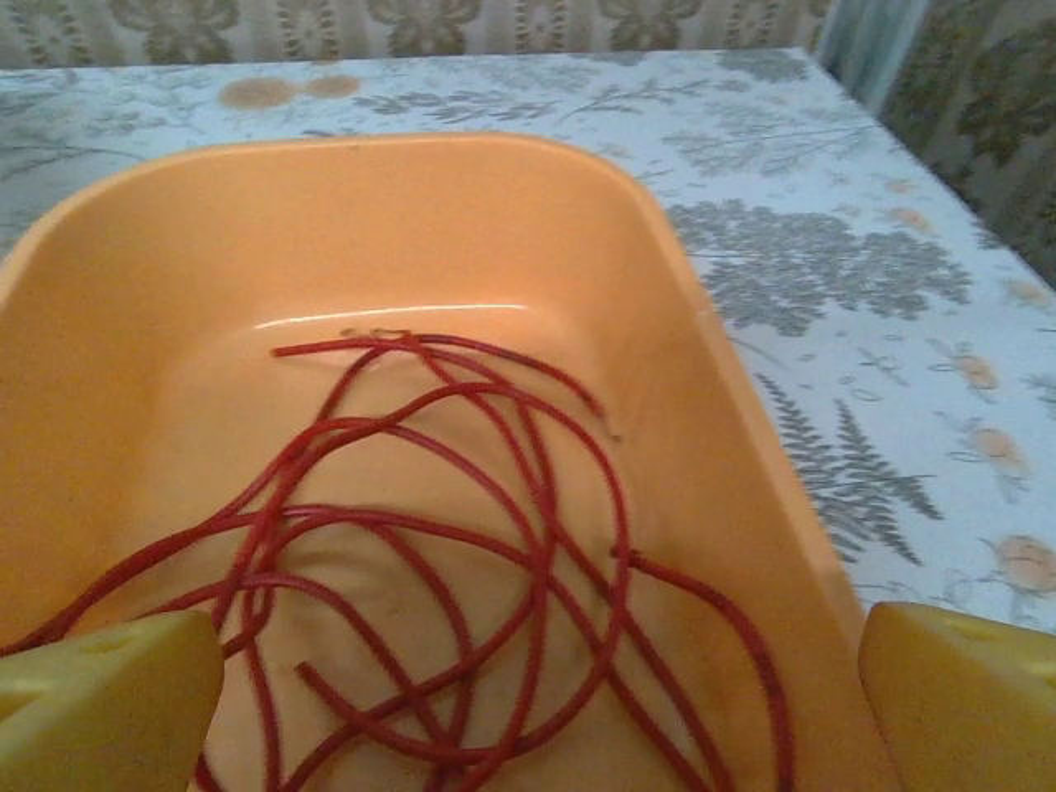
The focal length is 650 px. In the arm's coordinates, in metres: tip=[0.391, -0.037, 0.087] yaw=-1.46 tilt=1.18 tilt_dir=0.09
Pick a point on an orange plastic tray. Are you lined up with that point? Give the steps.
Orange plastic tray: at (152, 292)
Going straight down, the gripper lands at: (529, 754)
Gap right in the picture ≈ -0.115 m
Gap up in the picture ≈ 0.119 m
Picture right, in the arm's axes = (cos(yaw), sin(yaw)) = (cos(-1.46), sin(-1.46)) = (0.111, -0.994)
Picture up, in the arm's axes = (-sin(yaw), cos(yaw)) = (0.994, 0.111)
Move = gap right * picture right + gap up * picture up = -0.115 * (0.111, -0.994) + 0.119 * (0.994, 0.111) = (0.106, 0.128) m
Target = tip + move = (0.391, -0.037) + (0.106, 0.128) = (0.497, 0.091) m
Length of the move = sqrt(0.106^2 + 0.128^2) = 0.166 m
Lined up (within 0.02 m)? 0.166 >= 0.02, so no
